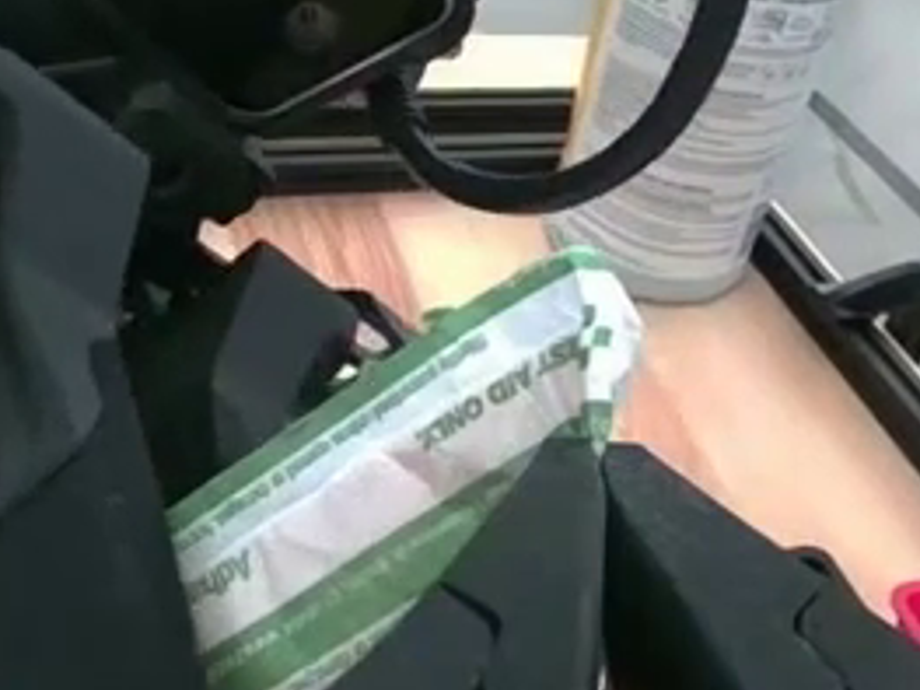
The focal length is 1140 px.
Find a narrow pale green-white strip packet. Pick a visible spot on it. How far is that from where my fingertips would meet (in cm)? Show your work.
Where the fingertips would meet: at (597, 482), depth ≈ 10.9 cm
Narrow pale green-white strip packet: at (327, 530), depth ≈ 10.3 cm
Ahead = object depth - fingertip depth = 10.3 - 10.9 = -0.6 cm
Right of the fingertips ≈ -2.5 cm
Down from the fingertips ≈ 0.3 cm
Straight-line distance = √(ahead² + right² + down²) = √((-0.6)² + (-2.5)² + 0.3²) = 2.6 cm
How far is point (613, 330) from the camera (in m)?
0.112
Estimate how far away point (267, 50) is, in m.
0.176
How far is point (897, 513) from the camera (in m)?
0.479
